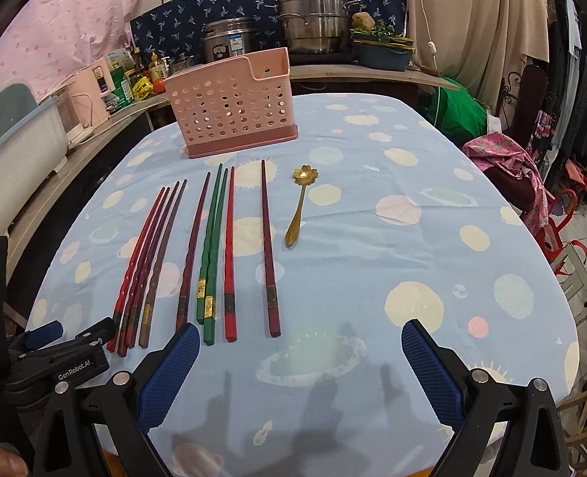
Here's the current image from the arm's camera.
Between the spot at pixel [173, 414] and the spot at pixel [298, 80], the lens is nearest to the spot at pixel [173, 414].
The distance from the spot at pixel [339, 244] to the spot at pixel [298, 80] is 73.1 cm.
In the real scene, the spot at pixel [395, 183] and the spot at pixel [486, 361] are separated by 20.9 cm, point to point.
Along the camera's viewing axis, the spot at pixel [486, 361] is 12.6 cm out.
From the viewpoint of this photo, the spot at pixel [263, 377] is 14.8 cm away.
